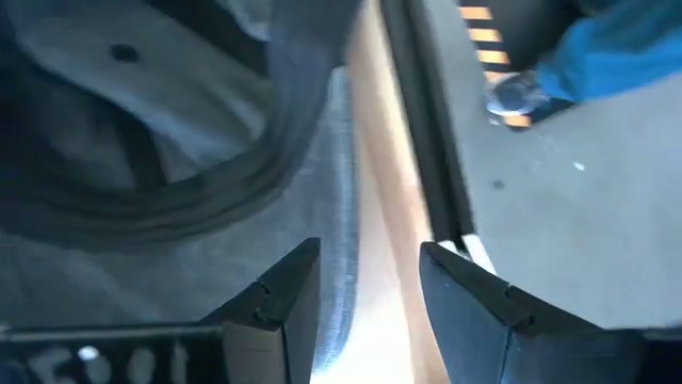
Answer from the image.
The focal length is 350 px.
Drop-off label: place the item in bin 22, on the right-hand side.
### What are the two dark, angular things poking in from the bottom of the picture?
The gripper's fingers

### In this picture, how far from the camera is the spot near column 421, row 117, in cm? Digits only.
18.1

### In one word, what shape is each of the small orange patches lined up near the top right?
Rectangular

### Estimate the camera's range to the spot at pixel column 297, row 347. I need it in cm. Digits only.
7.1

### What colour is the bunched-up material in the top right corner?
It is bright blue.

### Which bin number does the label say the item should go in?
Bin 22

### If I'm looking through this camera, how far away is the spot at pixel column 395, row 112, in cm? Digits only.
17.9

